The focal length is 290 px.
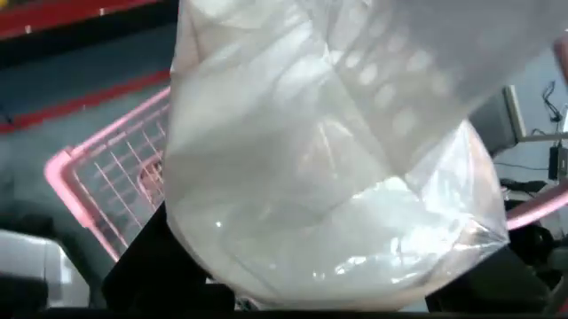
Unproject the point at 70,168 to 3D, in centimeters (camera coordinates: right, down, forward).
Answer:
(-22.8, 0.9, 31.6)

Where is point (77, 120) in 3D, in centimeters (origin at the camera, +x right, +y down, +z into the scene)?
(-64.5, -12.7, 92.5)

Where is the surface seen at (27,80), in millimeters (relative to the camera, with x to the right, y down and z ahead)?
(-695, -222, 800)

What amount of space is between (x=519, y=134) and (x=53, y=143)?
6.999ft

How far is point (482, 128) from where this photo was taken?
150.9 centimetres

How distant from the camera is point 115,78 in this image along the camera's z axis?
0.86 metres

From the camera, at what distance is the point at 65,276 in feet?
2.37

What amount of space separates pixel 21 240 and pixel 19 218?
10.13 inches

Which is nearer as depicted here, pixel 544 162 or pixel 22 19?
pixel 22 19

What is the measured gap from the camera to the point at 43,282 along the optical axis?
705 millimetres

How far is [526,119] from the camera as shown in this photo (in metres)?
1.64

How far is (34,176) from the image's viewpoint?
0.89 metres

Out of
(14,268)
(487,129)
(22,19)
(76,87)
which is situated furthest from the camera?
(487,129)

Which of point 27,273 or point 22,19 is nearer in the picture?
point 22,19

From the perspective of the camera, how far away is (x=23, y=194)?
883 millimetres

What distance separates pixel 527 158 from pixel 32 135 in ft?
7.51

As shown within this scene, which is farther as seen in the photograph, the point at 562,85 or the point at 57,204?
the point at 562,85

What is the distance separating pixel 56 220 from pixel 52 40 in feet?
1.75

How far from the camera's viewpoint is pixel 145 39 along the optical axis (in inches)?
34.90

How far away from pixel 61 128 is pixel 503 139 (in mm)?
2010

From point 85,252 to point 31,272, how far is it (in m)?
0.26

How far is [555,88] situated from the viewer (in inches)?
66.63

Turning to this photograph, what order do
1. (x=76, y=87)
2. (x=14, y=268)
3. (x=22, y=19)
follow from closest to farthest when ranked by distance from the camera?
(x=22, y=19) → (x=14, y=268) → (x=76, y=87)
